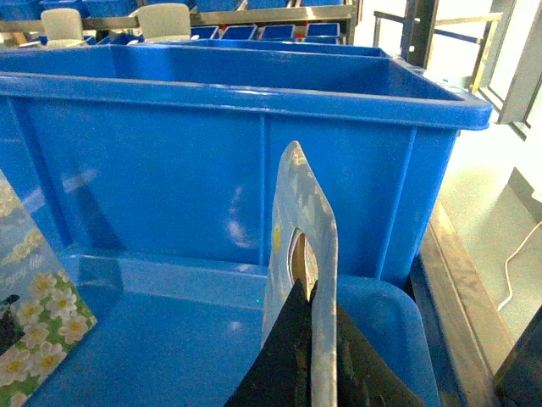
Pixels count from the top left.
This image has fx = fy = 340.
<question>I need to know which of pixel x=53, y=242 and pixel x=141, y=167 is farther from the camera.</question>
<answer>pixel x=53, y=242</answer>
<question>How far is pixel x=258, y=304 from me, looking through this camera, in meters?</question>
<answer>0.289</answer>
<question>Need depth of pixel x=196, y=359 from the camera. [meters]</question>
<answer>0.251</answer>
<question>How far is pixel x=107, y=134 from me, looking through this camera, in meters?</question>
<answer>0.260</answer>
<question>Tell me how far it is between pixel x=53, y=242 and pixel x=88, y=260. [meters]</question>
<answer>0.039</answer>
<question>Pixel x=88, y=260 — depth, in meters?</question>
<answer>0.316</answer>
<question>Camera distance of pixel x=227, y=192, in meters?</question>
<answer>0.270</answer>
